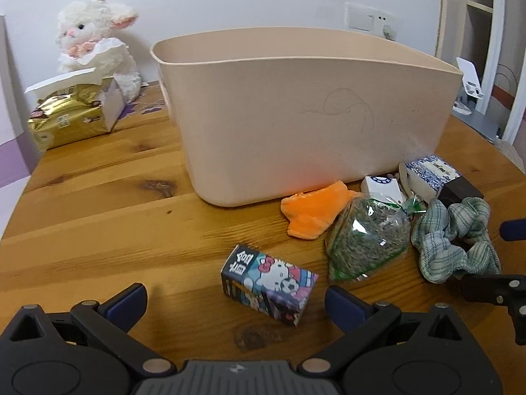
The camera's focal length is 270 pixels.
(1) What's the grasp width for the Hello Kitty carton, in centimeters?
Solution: 3.2 centimeters.
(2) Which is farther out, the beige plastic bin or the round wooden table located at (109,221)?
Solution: The round wooden table.
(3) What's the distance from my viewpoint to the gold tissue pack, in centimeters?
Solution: 30.6 centimeters.
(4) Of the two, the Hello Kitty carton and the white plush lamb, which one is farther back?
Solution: The white plush lamb.
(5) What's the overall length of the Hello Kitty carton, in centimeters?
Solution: 4.9 centimeters.
